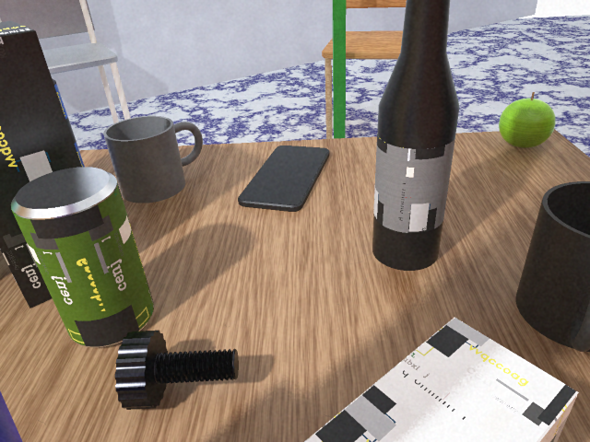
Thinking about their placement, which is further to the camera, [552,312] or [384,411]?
[552,312]

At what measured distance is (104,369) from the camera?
1.074 ft

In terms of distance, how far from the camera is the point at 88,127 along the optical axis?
2.615 m

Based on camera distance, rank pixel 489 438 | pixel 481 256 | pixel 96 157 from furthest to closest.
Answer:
1. pixel 96 157
2. pixel 481 256
3. pixel 489 438

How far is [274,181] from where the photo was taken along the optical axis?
536 mm

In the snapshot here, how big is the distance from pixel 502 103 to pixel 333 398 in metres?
2.656

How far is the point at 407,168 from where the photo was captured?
34.9cm

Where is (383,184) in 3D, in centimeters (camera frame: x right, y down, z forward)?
(7.1, -2.9, 37.2)

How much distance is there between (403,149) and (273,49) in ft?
10.633

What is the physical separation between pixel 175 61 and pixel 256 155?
8.811 ft

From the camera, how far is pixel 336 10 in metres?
1.643

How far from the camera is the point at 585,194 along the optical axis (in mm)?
338

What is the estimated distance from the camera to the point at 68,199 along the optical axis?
0.288 metres

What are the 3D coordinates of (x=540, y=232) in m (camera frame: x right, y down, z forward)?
(0.168, 0.008, 0.315)

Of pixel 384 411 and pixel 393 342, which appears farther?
pixel 393 342

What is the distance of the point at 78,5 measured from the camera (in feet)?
7.279

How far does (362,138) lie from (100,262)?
43.5 cm
